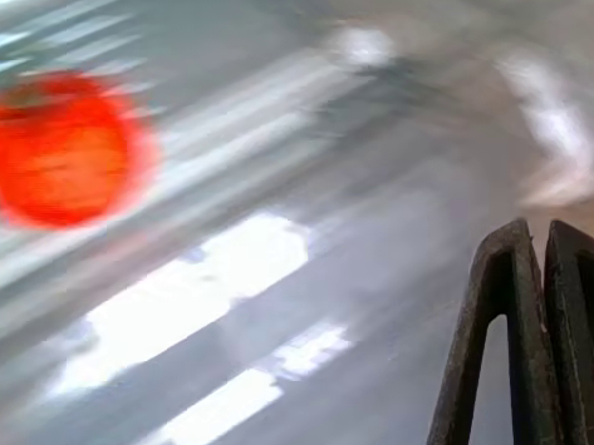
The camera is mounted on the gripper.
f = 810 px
[INFO] the surface at (305, 34) z distance from camera (millimeters): 499
[INFO] the surface at (131, 25) z distance from camera (millimeters): 482
[INFO] the surface at (141, 41) z distance from camera (millimeters): 482
[INFO] the surface at (108, 193) z distance from camera (millimeters): 393
[INFO] the surface at (59, 6) z distance from camera (millimeters): 473
